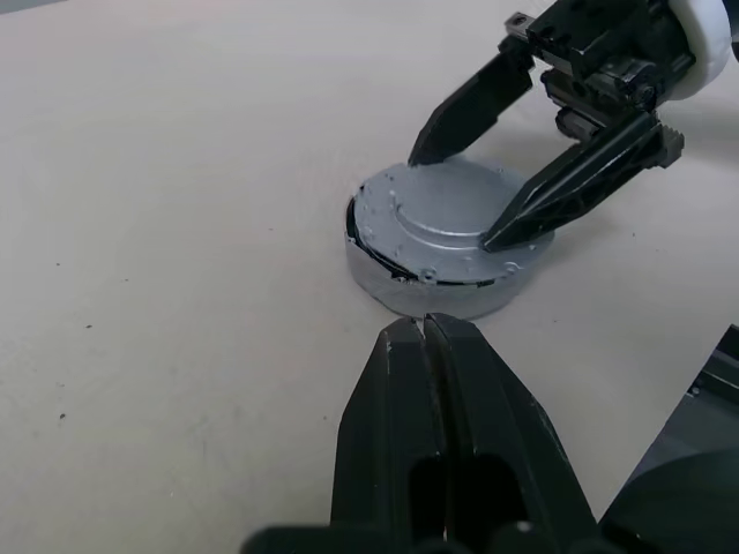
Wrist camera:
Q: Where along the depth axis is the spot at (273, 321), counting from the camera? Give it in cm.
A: The spot at (273, 321) sits about 19.9cm away.
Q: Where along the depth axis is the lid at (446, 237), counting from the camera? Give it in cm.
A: The lid at (446, 237) sits about 19.0cm away.
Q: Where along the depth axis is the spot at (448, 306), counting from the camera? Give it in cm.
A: The spot at (448, 306) sits about 18.8cm away.
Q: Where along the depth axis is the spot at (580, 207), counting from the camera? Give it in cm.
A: The spot at (580, 207) sits about 17.1cm away.
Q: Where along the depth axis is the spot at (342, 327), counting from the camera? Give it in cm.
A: The spot at (342, 327) sits about 19.7cm away.
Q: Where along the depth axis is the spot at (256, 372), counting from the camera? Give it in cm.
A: The spot at (256, 372) sits about 18.2cm away.
